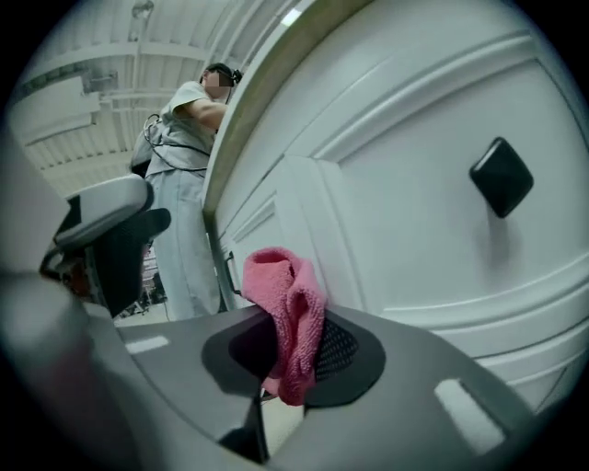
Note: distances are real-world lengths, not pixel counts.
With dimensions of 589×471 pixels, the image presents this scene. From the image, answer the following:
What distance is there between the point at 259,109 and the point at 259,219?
0.537 ft

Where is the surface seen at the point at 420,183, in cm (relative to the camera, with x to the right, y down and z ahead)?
(7.6, -3.1, 6.6)

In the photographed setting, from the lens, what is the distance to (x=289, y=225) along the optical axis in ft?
0.51

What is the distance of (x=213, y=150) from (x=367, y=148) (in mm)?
292

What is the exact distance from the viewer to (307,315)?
0.08m

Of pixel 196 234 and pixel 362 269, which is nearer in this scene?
pixel 362 269

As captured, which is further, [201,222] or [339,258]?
[201,222]

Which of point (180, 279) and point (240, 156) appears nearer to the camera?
point (240, 156)

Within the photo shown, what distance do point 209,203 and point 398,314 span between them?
468 mm

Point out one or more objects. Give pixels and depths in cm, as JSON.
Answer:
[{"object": "pink cloth", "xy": [290, 322], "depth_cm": 8.2}]

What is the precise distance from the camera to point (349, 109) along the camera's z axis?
81 mm

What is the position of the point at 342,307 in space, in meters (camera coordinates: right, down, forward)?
(0.033, 0.053, 0.089)

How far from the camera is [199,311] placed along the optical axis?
0.34 meters

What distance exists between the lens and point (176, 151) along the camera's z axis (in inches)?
15.38

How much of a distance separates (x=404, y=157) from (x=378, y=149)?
0.02 m

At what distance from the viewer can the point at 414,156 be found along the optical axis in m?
0.06

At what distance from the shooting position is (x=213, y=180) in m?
0.28

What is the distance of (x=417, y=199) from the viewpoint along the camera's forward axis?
0.226ft
